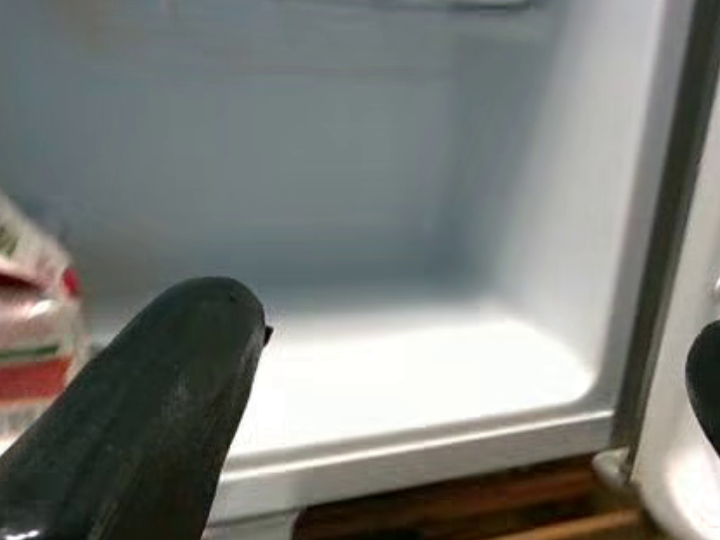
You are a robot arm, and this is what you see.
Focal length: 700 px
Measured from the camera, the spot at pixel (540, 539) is 29.9 cm away.
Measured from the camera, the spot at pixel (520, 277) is 39.9 cm away.
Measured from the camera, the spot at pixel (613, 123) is 31.2 cm away.
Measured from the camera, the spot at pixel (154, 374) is 7.3 cm away.
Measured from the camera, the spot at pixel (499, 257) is 41.8 cm away.
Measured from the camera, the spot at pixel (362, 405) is 33.0 cm away.
